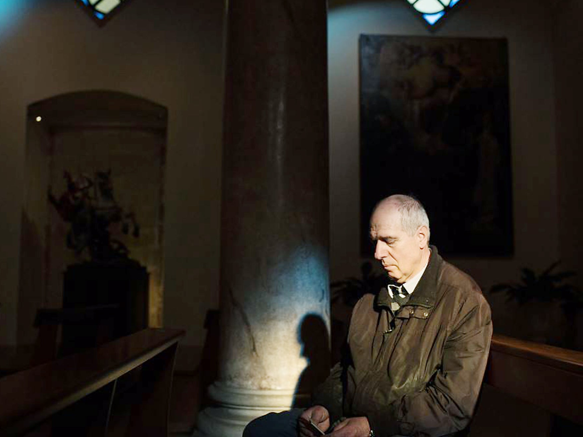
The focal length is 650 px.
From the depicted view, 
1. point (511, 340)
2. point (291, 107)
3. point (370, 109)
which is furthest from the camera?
point (370, 109)

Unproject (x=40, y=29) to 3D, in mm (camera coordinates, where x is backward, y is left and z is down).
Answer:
(-9574, 3663, -2761)

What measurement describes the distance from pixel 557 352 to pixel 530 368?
9 cm

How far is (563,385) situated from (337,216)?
7.55 metres

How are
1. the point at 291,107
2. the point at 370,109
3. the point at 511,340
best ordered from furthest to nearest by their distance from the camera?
the point at 370,109 > the point at 291,107 > the point at 511,340

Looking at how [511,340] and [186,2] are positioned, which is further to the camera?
[186,2]

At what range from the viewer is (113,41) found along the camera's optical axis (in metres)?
9.60

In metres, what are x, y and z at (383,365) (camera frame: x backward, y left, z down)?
(-2.33, -0.33, 0.53)

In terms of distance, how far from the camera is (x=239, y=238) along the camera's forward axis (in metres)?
3.58

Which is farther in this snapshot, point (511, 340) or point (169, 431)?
point (169, 431)

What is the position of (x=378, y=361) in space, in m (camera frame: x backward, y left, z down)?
(-2.36, -0.32, 0.52)

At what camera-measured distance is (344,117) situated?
942cm

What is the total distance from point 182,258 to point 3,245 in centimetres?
251

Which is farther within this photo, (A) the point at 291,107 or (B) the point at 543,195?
(B) the point at 543,195

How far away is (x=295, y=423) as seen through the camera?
97.6 inches

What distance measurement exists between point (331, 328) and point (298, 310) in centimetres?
266

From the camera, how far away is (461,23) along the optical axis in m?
9.73

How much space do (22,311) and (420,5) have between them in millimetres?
7550

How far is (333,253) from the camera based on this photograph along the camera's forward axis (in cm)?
914

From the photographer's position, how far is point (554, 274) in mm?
9061

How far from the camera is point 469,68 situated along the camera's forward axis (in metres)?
9.56

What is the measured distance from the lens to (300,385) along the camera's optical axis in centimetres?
349

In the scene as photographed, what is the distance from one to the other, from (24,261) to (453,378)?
892 cm
